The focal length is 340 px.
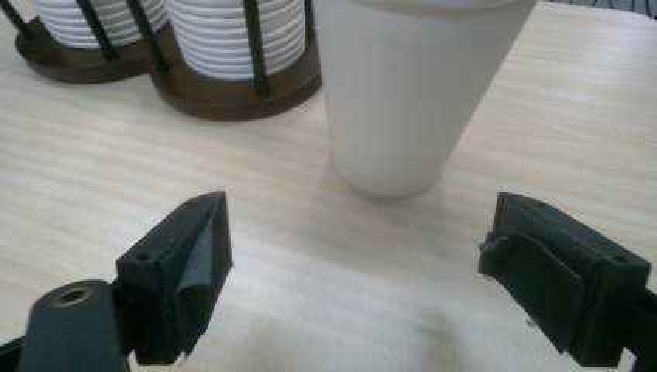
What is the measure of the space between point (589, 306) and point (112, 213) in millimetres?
166

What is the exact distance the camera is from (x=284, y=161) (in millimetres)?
165

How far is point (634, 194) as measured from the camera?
153 millimetres

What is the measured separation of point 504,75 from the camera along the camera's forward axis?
0.212m

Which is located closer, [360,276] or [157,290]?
[157,290]

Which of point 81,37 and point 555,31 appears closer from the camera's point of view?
point 81,37

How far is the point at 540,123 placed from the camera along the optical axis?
183mm

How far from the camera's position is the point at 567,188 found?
0.155m

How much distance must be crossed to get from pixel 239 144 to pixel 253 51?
1.79 inches

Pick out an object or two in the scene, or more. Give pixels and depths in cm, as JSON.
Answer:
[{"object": "cup", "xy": [403, 101], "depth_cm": 10.5}]

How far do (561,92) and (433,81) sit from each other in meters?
0.154

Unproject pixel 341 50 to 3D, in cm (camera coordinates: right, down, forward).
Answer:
(0.4, -4.0, 10.0)

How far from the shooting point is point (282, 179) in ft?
0.520

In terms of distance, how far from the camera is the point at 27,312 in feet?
0.374

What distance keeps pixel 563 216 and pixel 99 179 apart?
0.181m

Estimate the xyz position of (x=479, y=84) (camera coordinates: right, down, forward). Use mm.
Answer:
(47, -32, 105)

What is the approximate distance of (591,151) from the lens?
17.0cm

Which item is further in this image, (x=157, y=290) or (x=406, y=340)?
(x=406, y=340)
